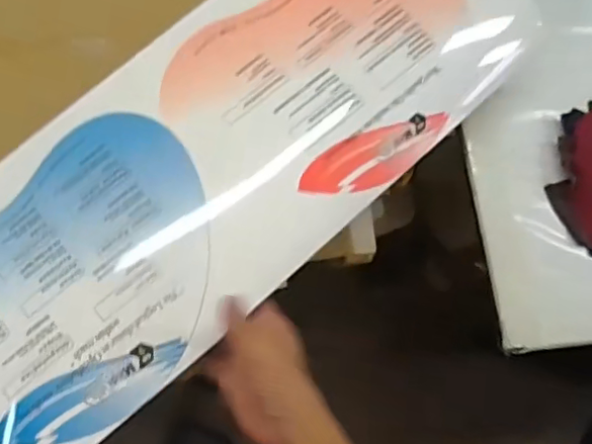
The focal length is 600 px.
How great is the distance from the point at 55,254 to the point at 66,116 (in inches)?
4.92

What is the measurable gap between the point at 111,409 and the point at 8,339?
100 millimetres

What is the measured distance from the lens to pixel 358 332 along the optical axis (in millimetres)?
1373

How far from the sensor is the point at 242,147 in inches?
19.89

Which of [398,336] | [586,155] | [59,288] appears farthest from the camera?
[398,336]

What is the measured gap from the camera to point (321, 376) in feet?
4.577

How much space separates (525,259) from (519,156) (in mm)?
111

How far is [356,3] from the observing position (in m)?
0.542

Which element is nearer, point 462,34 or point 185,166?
point 185,166

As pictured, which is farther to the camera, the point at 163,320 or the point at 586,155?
the point at 586,155

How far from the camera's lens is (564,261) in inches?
26.71

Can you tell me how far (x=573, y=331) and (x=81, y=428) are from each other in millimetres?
503

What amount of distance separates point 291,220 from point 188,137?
114mm

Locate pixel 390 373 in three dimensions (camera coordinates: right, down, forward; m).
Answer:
(0.193, 0.326, 1.366)

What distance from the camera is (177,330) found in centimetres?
46.7

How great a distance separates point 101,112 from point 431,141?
29.7 cm

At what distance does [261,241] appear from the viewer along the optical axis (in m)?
0.494

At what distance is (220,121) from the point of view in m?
0.507

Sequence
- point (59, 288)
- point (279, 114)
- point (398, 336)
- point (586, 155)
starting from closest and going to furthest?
1. point (59, 288)
2. point (279, 114)
3. point (586, 155)
4. point (398, 336)

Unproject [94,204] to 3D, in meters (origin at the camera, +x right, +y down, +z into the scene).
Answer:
(-0.171, -0.015, 0.483)

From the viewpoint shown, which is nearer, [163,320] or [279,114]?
[163,320]

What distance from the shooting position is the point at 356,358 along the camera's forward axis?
4.529 feet

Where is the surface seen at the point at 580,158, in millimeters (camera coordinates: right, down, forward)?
(304, -72, 704)
